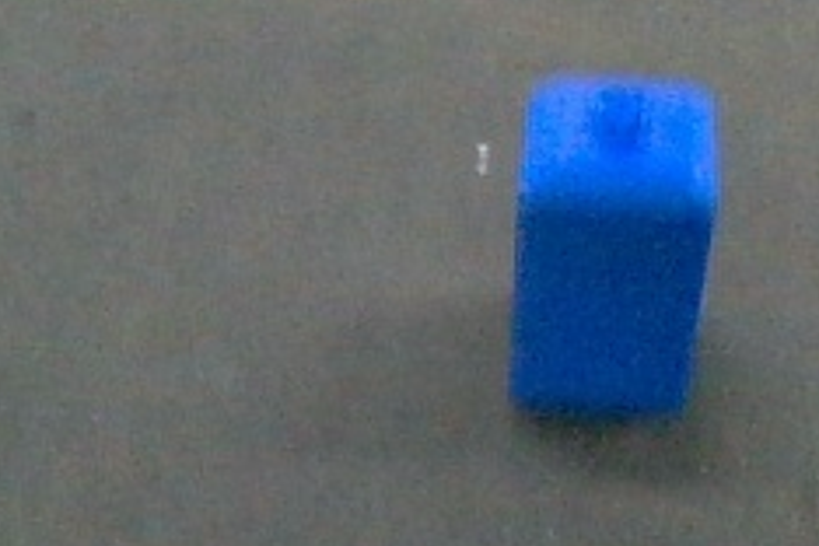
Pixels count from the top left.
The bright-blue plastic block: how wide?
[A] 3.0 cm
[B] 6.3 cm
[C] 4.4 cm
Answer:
C
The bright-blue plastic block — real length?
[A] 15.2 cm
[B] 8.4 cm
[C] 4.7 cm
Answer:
B
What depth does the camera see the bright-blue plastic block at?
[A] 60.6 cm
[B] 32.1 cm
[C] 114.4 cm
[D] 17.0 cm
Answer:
B
